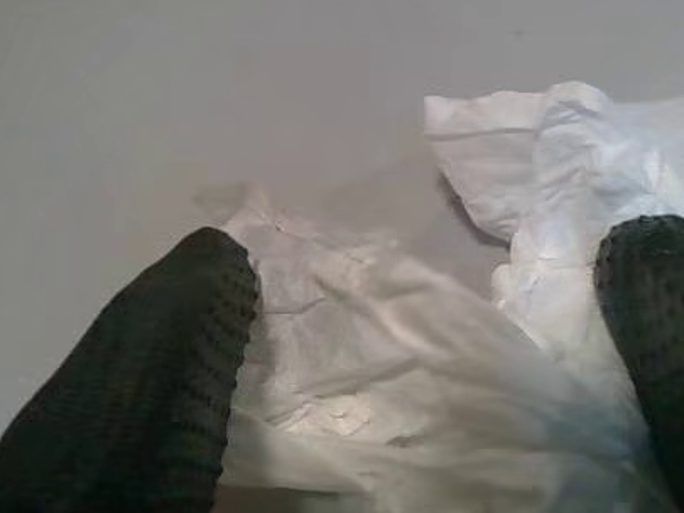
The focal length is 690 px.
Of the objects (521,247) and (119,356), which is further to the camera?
(521,247)

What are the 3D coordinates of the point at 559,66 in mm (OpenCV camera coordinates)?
(44, -38, 135)

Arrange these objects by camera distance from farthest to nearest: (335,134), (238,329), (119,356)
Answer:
1. (335,134)
2. (238,329)
3. (119,356)

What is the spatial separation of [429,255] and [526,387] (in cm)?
3.5

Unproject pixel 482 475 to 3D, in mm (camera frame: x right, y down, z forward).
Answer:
(17, 26, 85)

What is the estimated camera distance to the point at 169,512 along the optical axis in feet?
0.228

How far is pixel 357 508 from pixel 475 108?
0.226 ft

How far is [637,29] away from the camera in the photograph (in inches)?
5.26

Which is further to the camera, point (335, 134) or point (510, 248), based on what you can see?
point (335, 134)

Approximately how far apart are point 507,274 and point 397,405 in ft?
0.087

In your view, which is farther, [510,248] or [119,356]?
[510,248]

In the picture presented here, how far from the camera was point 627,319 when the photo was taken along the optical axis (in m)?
0.088

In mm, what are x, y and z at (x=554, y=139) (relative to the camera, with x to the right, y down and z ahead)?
(36, -20, 113)

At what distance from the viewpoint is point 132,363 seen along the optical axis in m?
0.070

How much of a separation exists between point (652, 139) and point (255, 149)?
0.081 meters

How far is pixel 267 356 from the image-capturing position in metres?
0.105

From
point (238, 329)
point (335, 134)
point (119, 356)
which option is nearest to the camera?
point (119, 356)

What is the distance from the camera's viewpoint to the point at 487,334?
0.092 meters

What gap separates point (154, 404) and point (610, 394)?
0.181 feet

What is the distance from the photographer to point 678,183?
10.8 cm

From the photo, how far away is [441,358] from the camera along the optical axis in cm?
9.3

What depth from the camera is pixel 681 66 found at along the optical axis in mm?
125
